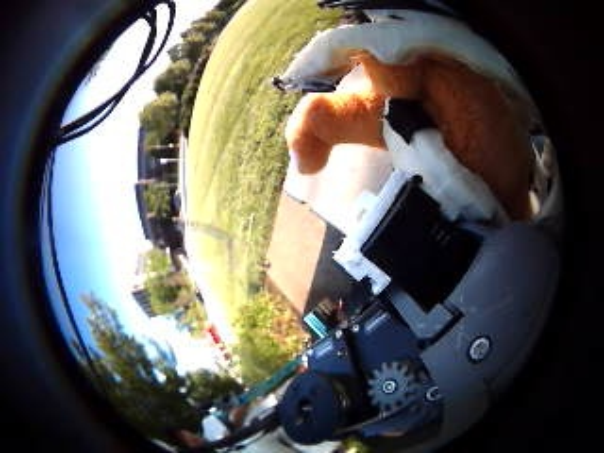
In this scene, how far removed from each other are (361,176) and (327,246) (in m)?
0.89

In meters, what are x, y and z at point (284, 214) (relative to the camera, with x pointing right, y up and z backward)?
(-0.181, 0.094, -1.558)

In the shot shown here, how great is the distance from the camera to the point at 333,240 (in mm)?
1174

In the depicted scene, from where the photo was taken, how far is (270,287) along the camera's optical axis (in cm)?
211.6

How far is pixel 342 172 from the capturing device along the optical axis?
0.45 metres

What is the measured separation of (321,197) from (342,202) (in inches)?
3.42

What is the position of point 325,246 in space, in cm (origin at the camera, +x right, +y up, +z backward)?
(21.9, -20.7, -124.2)

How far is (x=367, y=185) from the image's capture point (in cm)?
40.3

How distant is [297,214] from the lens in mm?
1416

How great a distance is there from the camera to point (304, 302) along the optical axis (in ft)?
5.21

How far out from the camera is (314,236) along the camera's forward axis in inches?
51.76

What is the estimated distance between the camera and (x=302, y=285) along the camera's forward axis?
155.9 cm

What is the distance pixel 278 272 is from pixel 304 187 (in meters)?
1.56

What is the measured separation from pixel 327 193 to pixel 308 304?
149.1cm

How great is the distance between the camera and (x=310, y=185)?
0.55 m

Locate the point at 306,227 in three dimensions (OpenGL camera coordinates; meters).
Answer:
(0.057, -0.044, -1.362)
